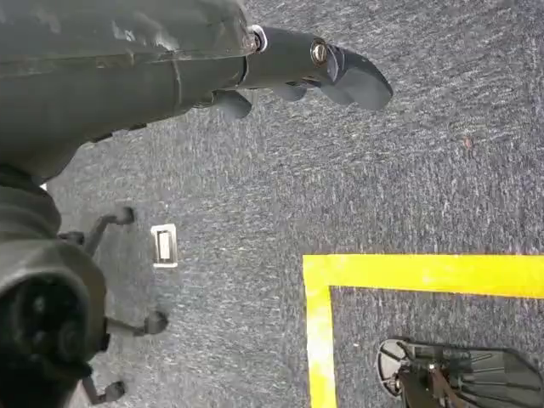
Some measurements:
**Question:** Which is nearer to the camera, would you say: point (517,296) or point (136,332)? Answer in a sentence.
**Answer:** That would be point (517,296).

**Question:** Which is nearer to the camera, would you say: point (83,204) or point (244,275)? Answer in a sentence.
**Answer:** That would be point (244,275).

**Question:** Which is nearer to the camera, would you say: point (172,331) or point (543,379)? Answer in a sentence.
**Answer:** That would be point (543,379).

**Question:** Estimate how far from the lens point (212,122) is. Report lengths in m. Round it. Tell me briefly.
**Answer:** Roughly 0.84 meters from the viewpoint.

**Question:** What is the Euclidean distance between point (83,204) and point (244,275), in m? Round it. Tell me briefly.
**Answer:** Best guess: 0.73 meters.

